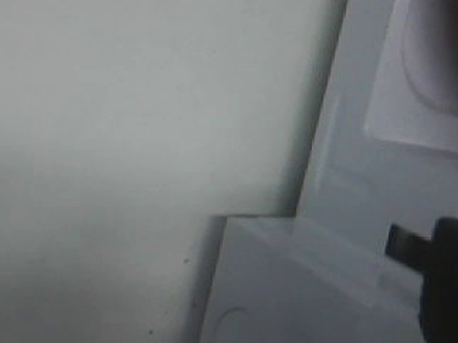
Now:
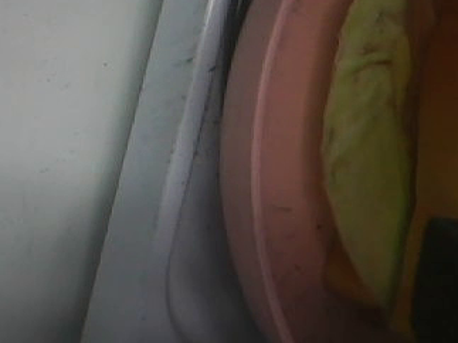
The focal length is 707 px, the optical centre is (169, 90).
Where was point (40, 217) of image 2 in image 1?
[284, 8]
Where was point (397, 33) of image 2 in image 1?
out of view
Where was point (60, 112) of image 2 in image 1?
out of view
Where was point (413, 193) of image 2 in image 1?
out of view
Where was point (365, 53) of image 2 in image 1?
out of view
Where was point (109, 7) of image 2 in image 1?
out of view
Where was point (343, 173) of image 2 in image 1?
out of view
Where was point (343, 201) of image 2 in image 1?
out of view
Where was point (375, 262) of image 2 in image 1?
out of view
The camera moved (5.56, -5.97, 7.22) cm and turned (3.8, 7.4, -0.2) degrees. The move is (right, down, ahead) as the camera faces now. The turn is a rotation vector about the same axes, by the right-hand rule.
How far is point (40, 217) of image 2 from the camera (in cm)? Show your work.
Match in image 1: (284, 8)
Lens distortion: small
Without the rotation = (284, 8) rotated by (-3.8, -7.4, 0.2) degrees = (191, 56)
Disparity in y = 56 - 217 = -161 px
Pixels from centre = 56 - 90 = -34 px
Depth = (focal length * move down - pixels from centre * move ahead) / disparity = (707 * (-5.97) - (-34) * 7.22) / (-161) = (-4220.79 - (-245.48)) / (-161) = -3975.31 / (-161) = 24.7 cm
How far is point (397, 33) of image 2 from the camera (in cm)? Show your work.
Match in image 1: out of view, so can't triangulate
Depth by eye ~ 21.7 cm
